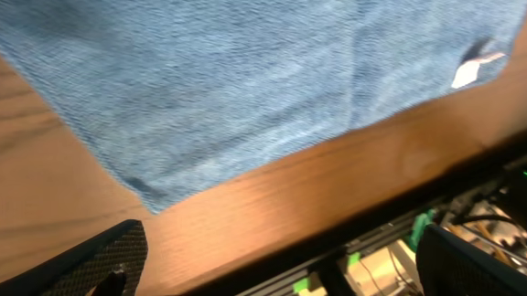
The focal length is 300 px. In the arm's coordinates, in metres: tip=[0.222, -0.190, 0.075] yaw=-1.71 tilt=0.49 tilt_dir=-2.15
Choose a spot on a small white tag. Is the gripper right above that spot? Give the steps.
Small white tag: pixel (467, 72)
Spot straight below the gripper: (207, 105)
Gap right in the image ≈ 0.205 m
Gap up in the image ≈ -0.020 m (as if seen from straight overhead; perspective puts the point's pixel above the landing spot)
Image right, in the arm's axes = (cos(yaw), sin(yaw)) = (cos(-1.71), sin(-1.71)) = (-0.139, -0.990)
Image up, in the arm's axes = (-sin(yaw), cos(yaw)) = (0.990, -0.139)
Move = gap right * image right + gap up * image up = 0.205 * (-0.139, -0.990) + (-0.020) * (0.990, -0.139) = (-0.048, -0.200) m
Goal = tip + move = (0.222, -0.190) + (-0.048, -0.200) = (0.174, -0.390) m
Distance to move = sqrt((-0.048)^2 + (-0.200)^2) = 0.206 m
Lined up (within 0.02 m)? 0.206 >= 0.02, so no
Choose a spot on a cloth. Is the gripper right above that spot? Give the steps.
Cloth: pixel (205, 68)
Spot straight below the gripper: (207, 105)
Gap right in the image ≈ 0.001 m
Gap up in the image ≈ 0.021 m
Image right, in the arm's axes = (cos(yaw), sin(yaw)) = (cos(-1.71), sin(-1.71)) = (-0.139, -0.990)
Image up, in the arm's axes = (-sin(yaw), cos(yaw)) = (0.990, -0.139)
Move = gap right * image right + gap up * image up = 0.001 * (-0.139, -0.990) + 0.021 * (0.990, -0.139) = (0.021, -0.004) m
Goal = tip + move = (0.222, -0.190) + (0.021, -0.004) = (0.243, -0.194) m
Distance to move = sqrt(0.021^2 + (-0.004)^2) = 0.021 m
Lined up (within 0.02 m)? 0.021 >= 0.02, so no
